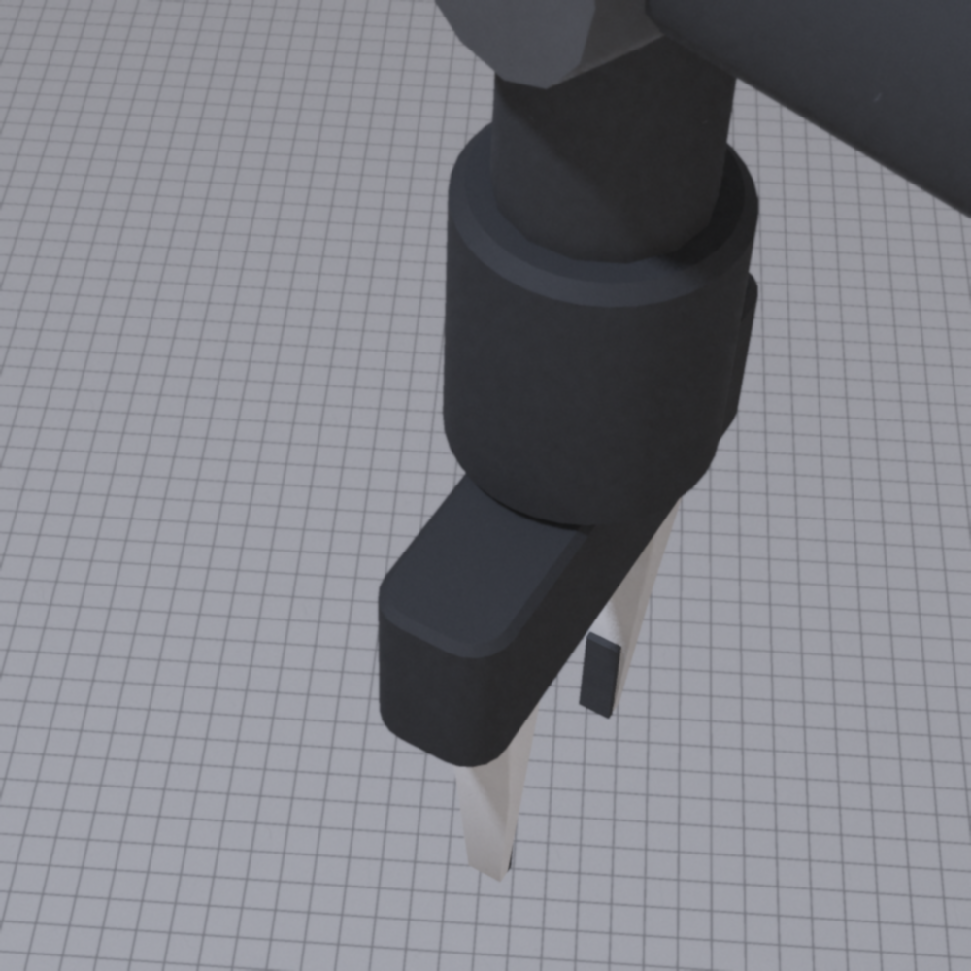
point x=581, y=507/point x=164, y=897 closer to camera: point x=581, y=507
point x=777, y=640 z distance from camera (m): 1.80
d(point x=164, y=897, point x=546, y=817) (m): 0.30
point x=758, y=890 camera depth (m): 1.64
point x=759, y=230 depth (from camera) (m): 2.14
